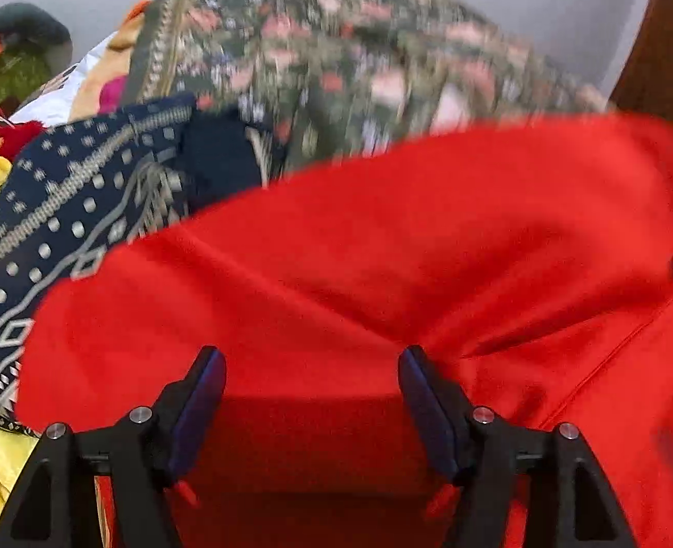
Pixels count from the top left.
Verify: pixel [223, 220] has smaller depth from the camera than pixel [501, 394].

nope

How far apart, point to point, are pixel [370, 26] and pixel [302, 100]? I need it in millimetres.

approx 136 mm

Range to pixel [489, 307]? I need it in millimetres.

Pixel [489, 307] sits about 116 mm away.

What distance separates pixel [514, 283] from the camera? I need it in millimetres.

Approximately 115 mm.

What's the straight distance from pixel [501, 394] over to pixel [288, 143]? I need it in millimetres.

Close to 196 mm.

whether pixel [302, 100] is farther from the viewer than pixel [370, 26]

nope

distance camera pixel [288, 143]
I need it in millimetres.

The depth is 205 mm.

